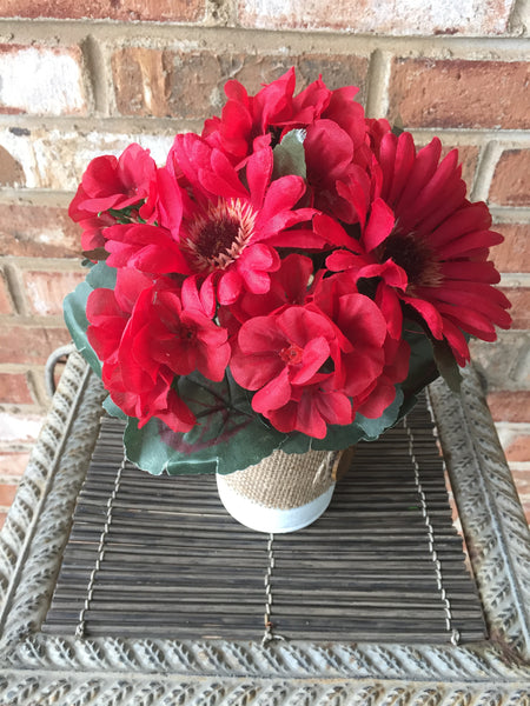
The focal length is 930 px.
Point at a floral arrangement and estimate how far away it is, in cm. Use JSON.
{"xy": [277, 281], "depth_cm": 48.7}
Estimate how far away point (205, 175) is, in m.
0.49
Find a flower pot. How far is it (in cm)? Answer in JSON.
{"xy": [280, 491], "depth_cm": 62.4}
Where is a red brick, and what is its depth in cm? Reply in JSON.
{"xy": [209, 78], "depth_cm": 71.6}
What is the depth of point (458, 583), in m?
0.64
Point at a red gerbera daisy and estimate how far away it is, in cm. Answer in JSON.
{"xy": [425, 246], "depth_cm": 52.6}
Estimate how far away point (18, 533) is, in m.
0.66
